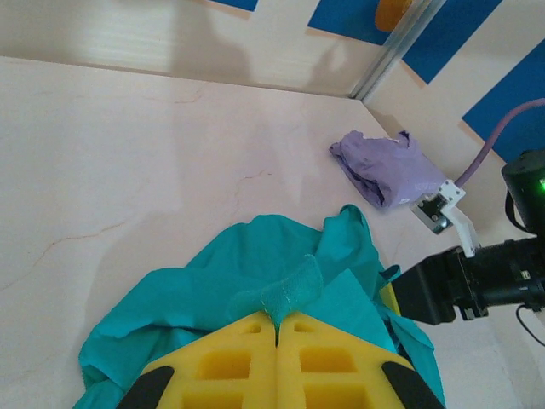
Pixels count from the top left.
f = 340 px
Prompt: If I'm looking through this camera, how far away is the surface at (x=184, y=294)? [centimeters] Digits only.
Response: 31.0

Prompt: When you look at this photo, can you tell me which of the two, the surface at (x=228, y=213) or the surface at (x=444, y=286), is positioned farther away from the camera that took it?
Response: surface at (x=228, y=213)

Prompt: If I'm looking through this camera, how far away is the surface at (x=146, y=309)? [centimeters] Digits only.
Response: 28.5

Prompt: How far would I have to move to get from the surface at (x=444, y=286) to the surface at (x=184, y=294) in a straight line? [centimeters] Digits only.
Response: 25.2

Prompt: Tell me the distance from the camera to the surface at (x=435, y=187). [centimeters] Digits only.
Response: 65.6

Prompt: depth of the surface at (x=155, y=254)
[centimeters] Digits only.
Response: 35.3

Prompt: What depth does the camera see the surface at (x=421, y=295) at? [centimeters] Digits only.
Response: 32.5

